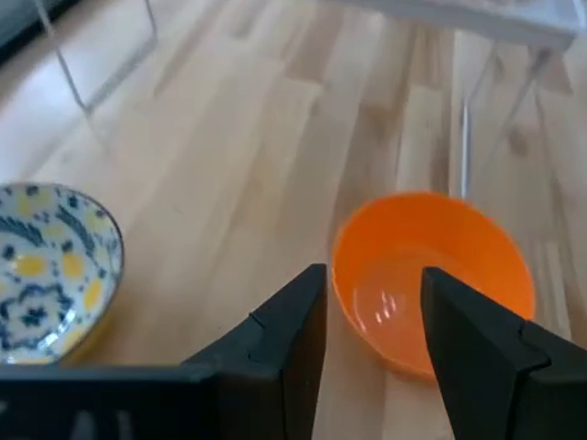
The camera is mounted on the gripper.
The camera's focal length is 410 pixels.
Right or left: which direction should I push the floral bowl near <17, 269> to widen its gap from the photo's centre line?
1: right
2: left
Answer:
2
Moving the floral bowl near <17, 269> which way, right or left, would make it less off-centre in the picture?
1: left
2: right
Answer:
2
